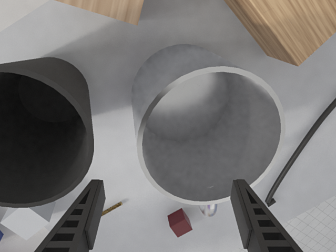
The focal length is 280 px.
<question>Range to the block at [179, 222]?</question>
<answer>~28.9 centimeters</answer>
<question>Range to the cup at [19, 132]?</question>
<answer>~21.2 centimeters</answer>
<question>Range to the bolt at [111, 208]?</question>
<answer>~28.6 centimeters</answer>
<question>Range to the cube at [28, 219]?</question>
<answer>~24.8 centimeters</answer>
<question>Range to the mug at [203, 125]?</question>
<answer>~26.5 centimeters</answer>
